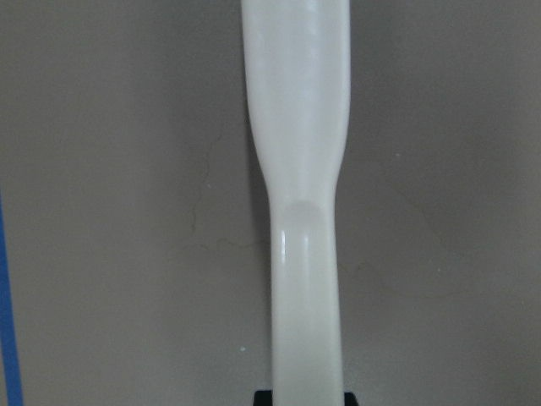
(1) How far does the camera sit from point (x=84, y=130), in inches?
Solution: around 8.6 in
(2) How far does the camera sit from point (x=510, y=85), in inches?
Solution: around 8.2 in
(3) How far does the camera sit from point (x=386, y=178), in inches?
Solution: around 8.6 in
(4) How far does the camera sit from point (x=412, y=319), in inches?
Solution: around 9.1 in
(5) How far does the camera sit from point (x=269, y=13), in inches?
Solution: around 5.1 in
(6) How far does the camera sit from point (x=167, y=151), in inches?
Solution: around 8.7 in
